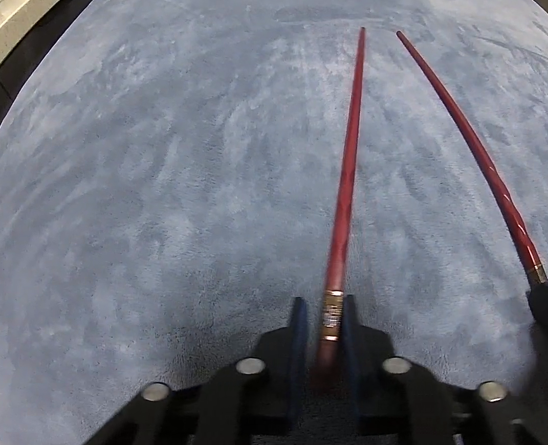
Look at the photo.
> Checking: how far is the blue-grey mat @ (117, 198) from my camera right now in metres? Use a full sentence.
The blue-grey mat @ (117, 198) appears at a camera distance of 0.155 m.
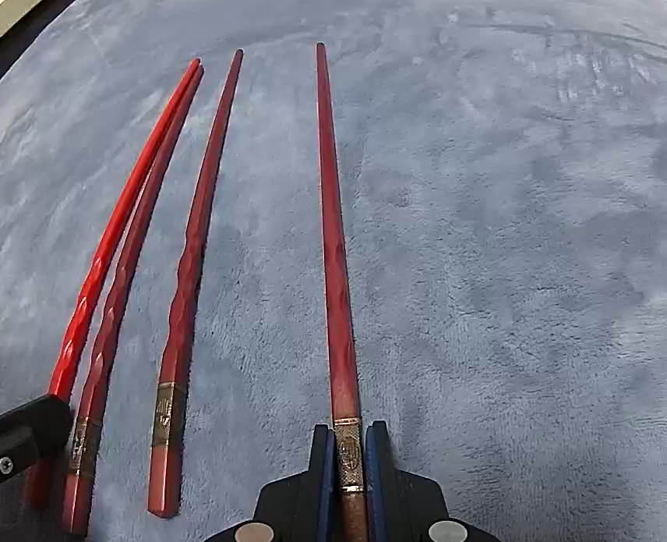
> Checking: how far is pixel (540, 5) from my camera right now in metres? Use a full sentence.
Pixel (540, 5) appears at a camera distance of 0.240 m.
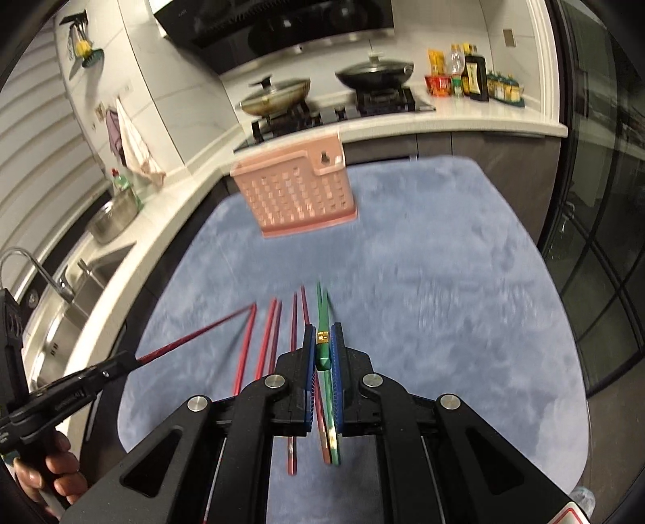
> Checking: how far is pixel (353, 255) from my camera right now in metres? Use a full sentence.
Pixel (353, 255) appears at a camera distance of 0.377 m.
